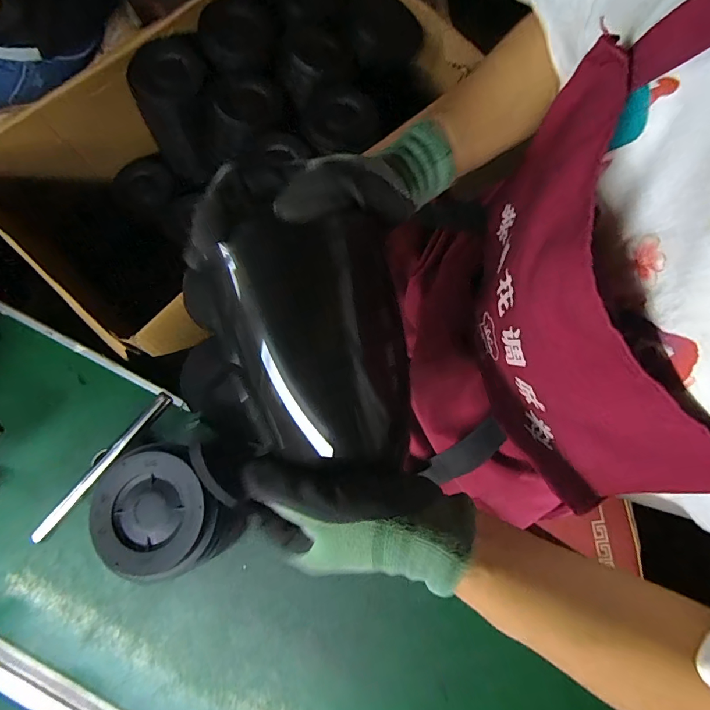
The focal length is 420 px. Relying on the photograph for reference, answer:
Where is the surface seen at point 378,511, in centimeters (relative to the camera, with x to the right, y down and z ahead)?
(1.4, 9.2, 24.7)

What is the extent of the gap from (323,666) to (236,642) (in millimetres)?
109

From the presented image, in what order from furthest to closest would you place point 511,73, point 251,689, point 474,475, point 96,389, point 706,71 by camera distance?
1. point 96,389
2. point 251,689
3. point 474,475
4. point 511,73
5. point 706,71

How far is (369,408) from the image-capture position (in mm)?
367

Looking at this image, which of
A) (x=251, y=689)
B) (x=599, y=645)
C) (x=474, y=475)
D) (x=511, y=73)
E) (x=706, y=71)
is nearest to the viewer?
(x=706, y=71)

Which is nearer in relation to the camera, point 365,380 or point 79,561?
point 365,380

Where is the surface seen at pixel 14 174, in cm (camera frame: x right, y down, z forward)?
(-55.0, -29.2, 67.9)

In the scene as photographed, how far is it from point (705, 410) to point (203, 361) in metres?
0.492

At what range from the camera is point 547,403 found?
278mm

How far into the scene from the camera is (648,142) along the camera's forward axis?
0.196 m

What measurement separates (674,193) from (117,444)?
0.542 metres

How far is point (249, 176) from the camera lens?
265mm

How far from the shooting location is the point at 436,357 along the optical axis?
1.432ft

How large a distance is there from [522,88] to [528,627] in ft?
1.194

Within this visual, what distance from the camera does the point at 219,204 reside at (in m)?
0.251

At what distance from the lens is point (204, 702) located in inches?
19.14

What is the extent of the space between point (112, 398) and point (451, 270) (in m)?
0.456

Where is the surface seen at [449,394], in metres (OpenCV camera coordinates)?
(0.097, 0.041, 0.431)

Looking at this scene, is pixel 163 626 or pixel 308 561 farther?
pixel 163 626

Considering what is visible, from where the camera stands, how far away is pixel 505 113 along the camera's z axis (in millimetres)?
318

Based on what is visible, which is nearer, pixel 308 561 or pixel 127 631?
pixel 308 561

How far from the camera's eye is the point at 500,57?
315 mm

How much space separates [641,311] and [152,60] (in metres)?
0.784
